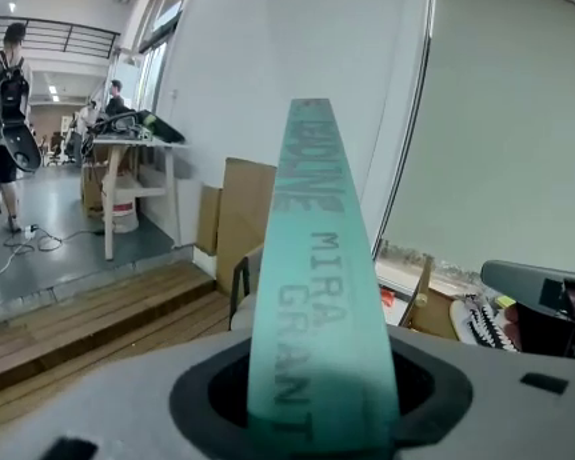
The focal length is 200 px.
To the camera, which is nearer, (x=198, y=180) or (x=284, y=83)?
(x=284, y=83)

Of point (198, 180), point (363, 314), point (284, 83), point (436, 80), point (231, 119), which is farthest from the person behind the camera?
point (198, 180)

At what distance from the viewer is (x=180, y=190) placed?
1362mm

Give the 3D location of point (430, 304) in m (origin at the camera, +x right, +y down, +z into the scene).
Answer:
(0.534, 0.293, 0.624)

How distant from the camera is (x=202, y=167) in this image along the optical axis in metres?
1.501

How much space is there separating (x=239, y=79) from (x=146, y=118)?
0.748 m

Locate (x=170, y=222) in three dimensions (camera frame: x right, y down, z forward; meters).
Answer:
(-0.874, -0.056, 1.429)

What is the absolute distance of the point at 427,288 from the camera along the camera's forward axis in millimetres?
501

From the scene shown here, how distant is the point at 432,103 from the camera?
0.724 m

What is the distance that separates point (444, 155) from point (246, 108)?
1.166m

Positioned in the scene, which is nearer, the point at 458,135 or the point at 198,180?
the point at 458,135

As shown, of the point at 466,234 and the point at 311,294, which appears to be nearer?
the point at 311,294

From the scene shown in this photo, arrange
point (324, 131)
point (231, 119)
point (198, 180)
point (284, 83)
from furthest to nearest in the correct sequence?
point (198, 180) → point (231, 119) → point (284, 83) → point (324, 131)

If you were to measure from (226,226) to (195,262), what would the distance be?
1.523 ft

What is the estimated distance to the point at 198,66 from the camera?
4.502ft

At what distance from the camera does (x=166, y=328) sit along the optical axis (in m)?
1.012

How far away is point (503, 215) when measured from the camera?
0.640m

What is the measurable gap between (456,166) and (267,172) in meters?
0.988

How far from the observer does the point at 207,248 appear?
1481 mm

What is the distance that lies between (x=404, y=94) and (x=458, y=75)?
15.73 inches

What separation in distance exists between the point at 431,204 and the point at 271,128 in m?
0.956

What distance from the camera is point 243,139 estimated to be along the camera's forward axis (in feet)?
3.958

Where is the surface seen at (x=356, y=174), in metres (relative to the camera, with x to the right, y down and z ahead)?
(0.307, -0.254, 0.846)
